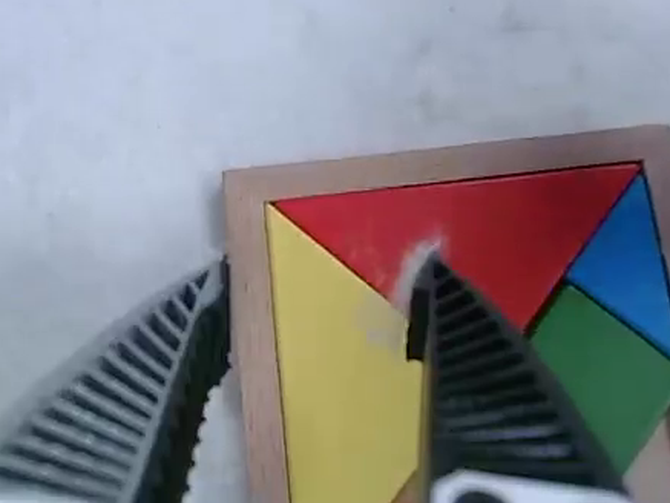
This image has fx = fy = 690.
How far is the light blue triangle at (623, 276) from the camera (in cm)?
17.4
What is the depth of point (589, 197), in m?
0.175
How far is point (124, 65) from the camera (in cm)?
19.4
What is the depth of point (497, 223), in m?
0.174
